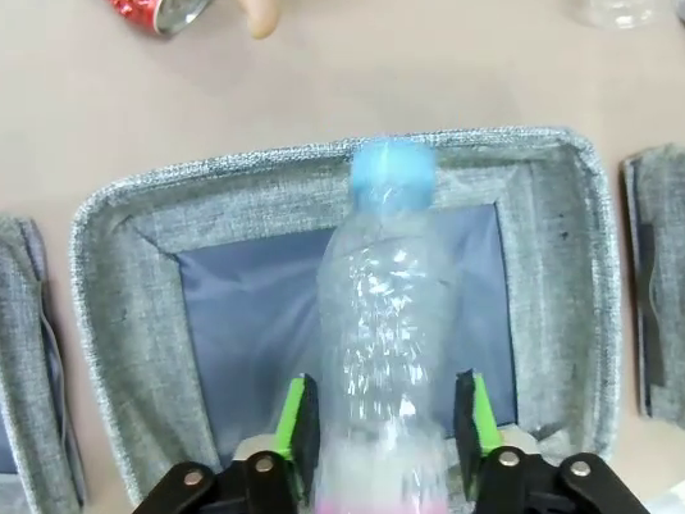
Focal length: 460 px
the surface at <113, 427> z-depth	8 inches.
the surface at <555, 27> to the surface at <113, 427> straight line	16 inches.
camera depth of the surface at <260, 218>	11 inches.
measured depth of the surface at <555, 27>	12 inches.
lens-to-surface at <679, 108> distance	13 inches.
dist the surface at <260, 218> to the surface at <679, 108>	15 inches.
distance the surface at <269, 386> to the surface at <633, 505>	9 inches.
